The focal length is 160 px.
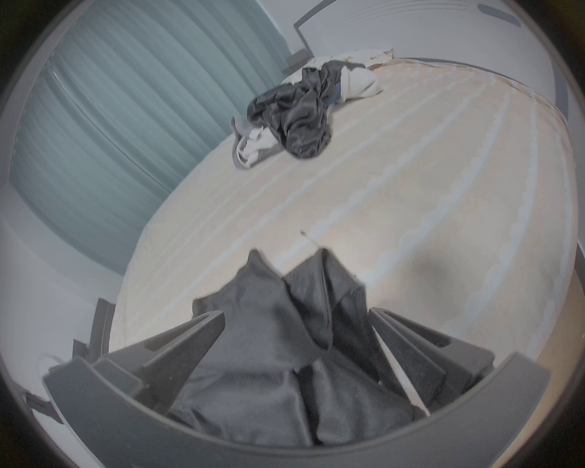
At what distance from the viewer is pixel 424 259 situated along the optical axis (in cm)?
10.8

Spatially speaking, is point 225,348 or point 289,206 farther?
point 289,206

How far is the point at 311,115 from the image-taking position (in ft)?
0.850

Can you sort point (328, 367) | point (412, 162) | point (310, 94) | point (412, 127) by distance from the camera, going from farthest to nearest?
point (310, 94), point (412, 127), point (412, 162), point (328, 367)

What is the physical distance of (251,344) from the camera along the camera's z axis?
125 millimetres

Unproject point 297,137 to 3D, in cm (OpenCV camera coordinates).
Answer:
(1.0, -17.1, 25.2)

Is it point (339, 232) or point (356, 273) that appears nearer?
point (356, 273)

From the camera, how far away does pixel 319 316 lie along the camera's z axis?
11.7 centimetres

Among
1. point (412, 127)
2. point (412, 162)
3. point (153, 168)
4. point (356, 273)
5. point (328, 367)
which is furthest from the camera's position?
point (153, 168)

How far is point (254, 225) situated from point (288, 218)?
61 millimetres

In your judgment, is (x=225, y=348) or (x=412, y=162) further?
(x=412, y=162)

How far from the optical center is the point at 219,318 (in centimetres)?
8.5

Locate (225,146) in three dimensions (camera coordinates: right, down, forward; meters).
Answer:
(-0.377, -0.497, 0.780)

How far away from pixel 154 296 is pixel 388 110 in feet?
2.309

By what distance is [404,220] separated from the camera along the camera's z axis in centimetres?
13.3

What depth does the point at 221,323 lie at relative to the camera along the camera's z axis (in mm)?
85

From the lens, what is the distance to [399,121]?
20.6cm

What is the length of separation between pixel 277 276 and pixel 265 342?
69 mm

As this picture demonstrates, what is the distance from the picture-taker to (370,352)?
0.291 ft

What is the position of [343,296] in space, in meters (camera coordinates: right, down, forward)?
(0.042, 0.051, 0.123)

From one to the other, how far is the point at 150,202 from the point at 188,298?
5.554 ft

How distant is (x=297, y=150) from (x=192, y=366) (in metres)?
0.302

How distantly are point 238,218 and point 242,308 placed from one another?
167mm
